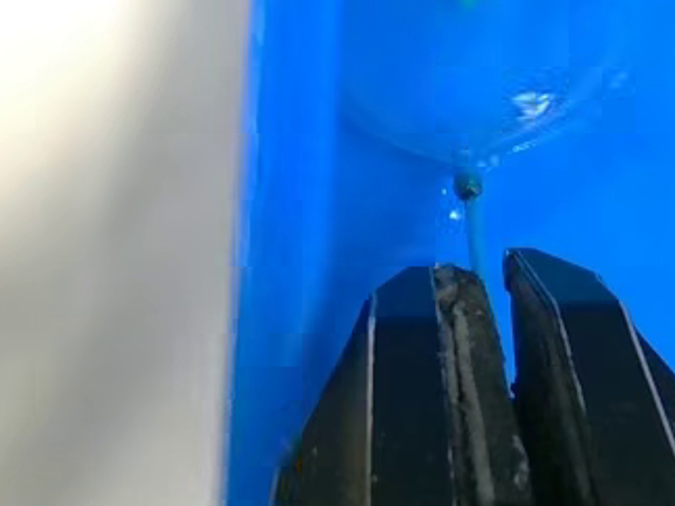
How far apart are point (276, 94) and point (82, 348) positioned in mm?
69

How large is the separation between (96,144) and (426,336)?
10.4cm

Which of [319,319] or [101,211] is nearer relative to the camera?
[319,319]

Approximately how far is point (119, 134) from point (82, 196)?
0.014 m

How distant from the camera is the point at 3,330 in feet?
0.490

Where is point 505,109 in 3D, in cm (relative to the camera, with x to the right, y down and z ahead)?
(3.2, -2.8, 15.4)

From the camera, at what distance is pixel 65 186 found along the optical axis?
6.09 inches

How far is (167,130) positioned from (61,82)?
2.1cm

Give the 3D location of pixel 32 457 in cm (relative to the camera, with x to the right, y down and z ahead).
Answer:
(-5.1, 3.5, 14.6)

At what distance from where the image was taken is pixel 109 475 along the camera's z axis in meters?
0.147

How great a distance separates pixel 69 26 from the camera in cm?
16.1

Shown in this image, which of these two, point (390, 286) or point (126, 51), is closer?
point (390, 286)

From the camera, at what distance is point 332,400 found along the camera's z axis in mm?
68

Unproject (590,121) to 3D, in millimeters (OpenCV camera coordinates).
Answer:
(50, -26, 157)

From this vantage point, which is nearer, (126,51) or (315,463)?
(315,463)

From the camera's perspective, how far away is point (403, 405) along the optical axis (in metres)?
0.065

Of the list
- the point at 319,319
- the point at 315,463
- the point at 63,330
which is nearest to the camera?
the point at 315,463

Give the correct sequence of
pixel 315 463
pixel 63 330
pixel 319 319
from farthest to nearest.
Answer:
pixel 63 330 → pixel 319 319 → pixel 315 463

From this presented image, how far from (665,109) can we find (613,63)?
0.047 ft

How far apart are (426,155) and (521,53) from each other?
29 millimetres

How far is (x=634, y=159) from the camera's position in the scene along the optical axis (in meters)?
0.158

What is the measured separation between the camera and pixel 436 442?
2.40 inches

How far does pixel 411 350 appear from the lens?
70mm
